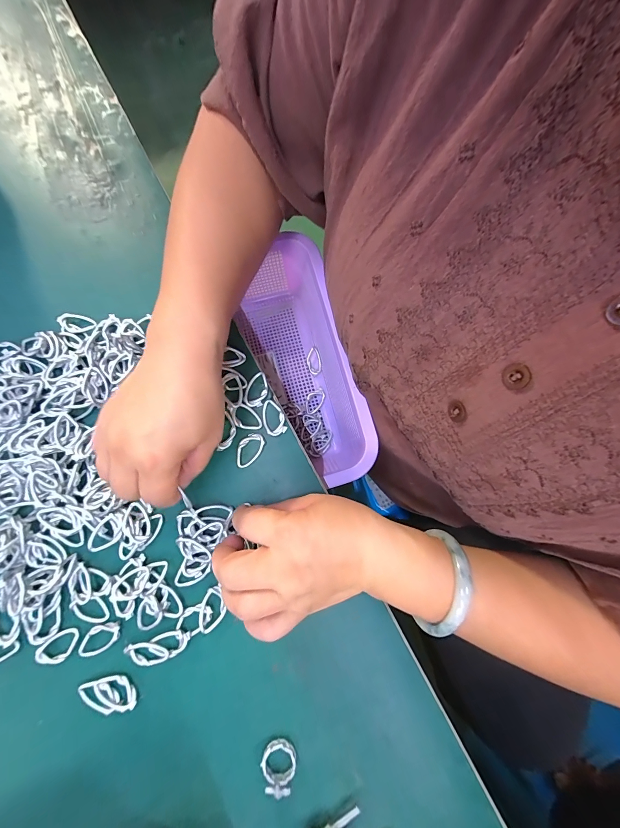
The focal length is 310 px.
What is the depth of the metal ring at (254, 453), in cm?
26.7
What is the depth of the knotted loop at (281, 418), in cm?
27.2
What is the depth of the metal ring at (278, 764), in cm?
22.5
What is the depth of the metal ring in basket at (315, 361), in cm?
37.4
